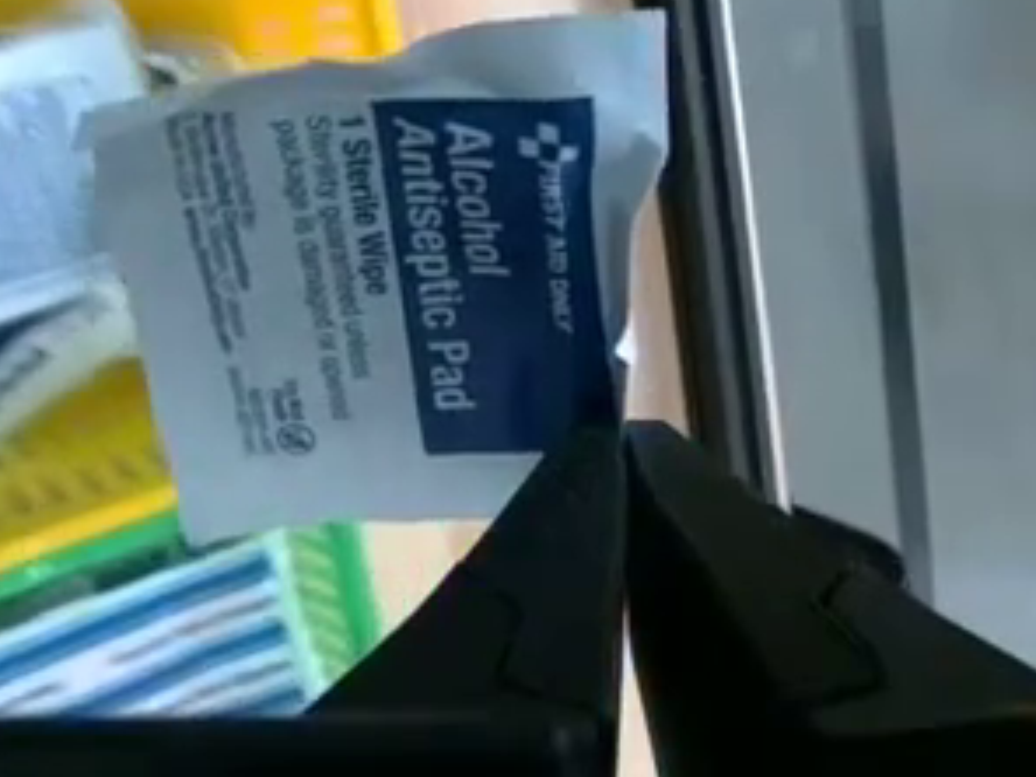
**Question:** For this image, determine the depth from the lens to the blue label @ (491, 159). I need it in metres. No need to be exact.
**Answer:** It's 0.10 metres away.

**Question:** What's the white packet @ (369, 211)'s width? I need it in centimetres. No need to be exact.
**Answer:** My estimate is 5 centimetres.

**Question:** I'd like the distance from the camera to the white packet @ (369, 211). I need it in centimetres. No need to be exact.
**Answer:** Roughly 11 centimetres.

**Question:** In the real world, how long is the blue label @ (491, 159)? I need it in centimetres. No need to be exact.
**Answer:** 3 centimetres.

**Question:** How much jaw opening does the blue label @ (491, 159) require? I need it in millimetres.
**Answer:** About 18 millimetres across.

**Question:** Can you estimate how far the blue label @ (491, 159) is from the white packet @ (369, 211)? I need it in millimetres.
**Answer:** Close to 13 millimetres.

